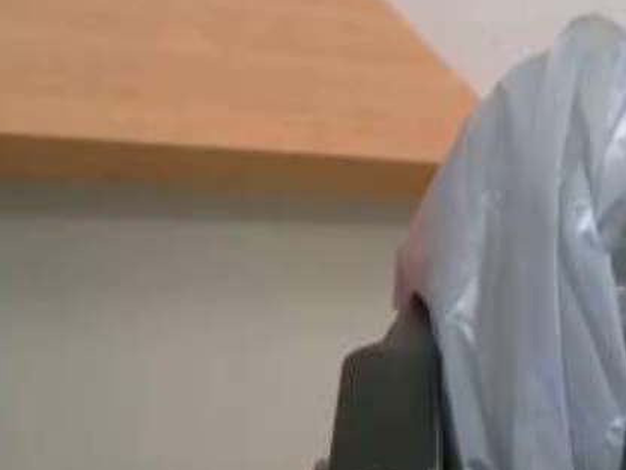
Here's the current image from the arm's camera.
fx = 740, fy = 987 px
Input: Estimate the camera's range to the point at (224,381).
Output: 35.8 cm
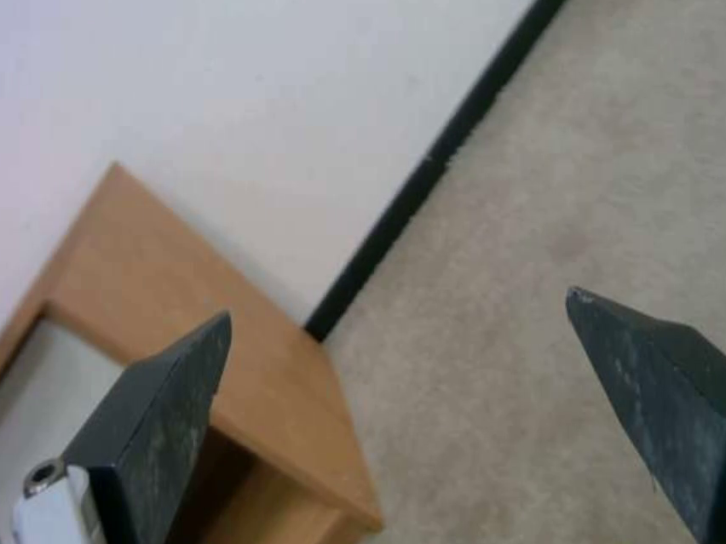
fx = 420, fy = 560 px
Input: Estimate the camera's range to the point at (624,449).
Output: 41.5 cm
